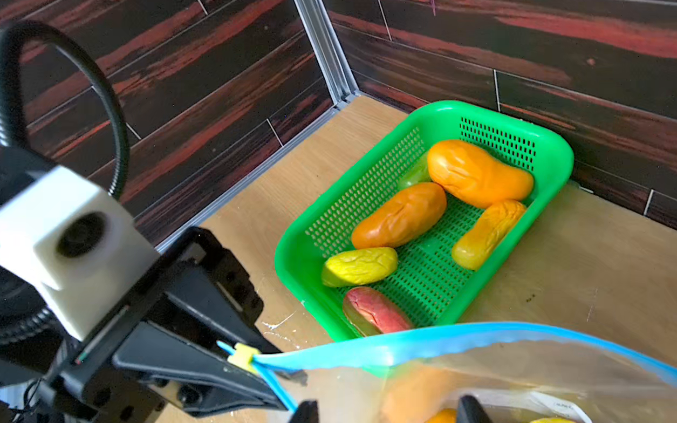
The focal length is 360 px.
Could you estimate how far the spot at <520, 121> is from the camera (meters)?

0.476 meters

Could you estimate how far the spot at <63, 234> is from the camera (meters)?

0.142 meters

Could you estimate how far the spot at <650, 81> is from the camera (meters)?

0.332 meters

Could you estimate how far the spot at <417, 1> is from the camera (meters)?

0.531 meters

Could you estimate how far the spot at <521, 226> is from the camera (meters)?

0.390 meters

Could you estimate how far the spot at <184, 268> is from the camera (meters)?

0.198 meters

